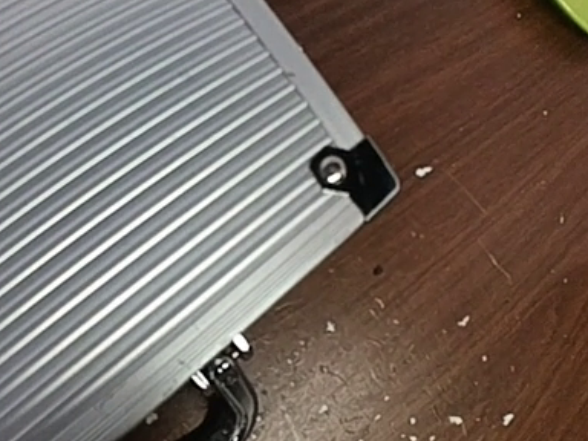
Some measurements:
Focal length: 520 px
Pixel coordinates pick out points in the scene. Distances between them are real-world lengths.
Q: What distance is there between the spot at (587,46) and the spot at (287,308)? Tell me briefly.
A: roughly 27.2 centimeters
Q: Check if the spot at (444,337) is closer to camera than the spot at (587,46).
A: yes
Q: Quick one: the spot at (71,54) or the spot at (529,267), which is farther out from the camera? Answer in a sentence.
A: The spot at (529,267) lies farther out.
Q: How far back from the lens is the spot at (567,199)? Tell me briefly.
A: 24.9 centimeters, roughly.
